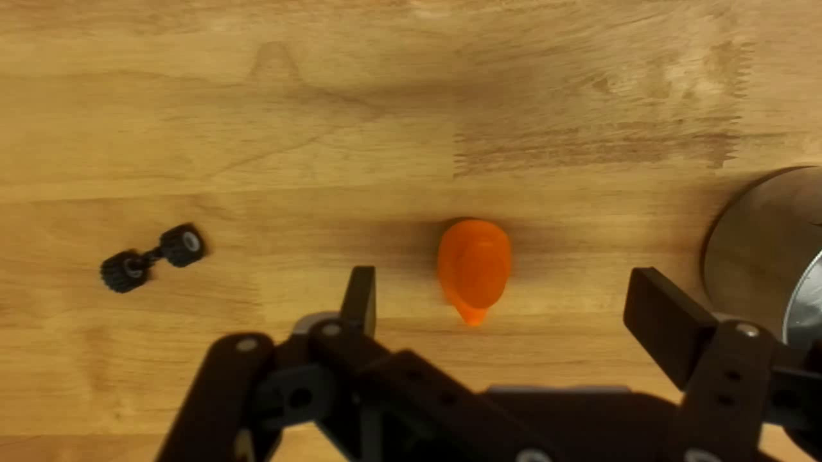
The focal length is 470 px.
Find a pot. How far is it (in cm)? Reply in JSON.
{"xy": [747, 251], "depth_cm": 21.2}
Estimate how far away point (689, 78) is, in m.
0.220
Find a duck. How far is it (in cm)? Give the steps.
Location: (474, 263)
Edge pixels: (474, 219), (474, 325)
Span in the image = 325 − 219 = 106 px
Real span ≈ 5.4 cm
Distance = focal length × real span / span in the image = 470 × 5.4 / 106 = 23.9 cm
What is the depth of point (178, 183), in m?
0.248
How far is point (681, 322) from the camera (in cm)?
12.9
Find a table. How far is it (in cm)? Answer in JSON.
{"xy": [385, 154], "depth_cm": 23.7}
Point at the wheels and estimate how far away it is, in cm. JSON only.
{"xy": [153, 256], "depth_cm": 25.0}
